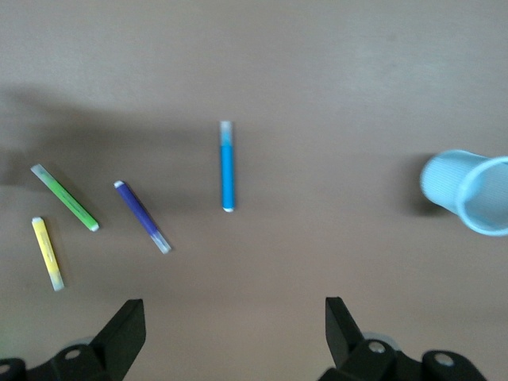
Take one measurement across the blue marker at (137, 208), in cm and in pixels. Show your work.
Physical span ≈ 13.4 cm
Edge pixels: (117, 181), (168, 251)
Span in pixels = √((168 - 117)² + (251 - 181)²) = 87 px
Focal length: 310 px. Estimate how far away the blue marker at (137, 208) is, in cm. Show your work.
Distance = focal length × physical span / span in pixels = 310 × 13.4 / 87 = 47.7 cm
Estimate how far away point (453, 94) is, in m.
0.40
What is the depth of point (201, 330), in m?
0.54
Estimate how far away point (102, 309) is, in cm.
54.4
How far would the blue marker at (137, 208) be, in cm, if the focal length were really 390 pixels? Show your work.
Distance = focal length × physical span / span in pixels = 390 × 13.4 / 87 = 60.1 cm
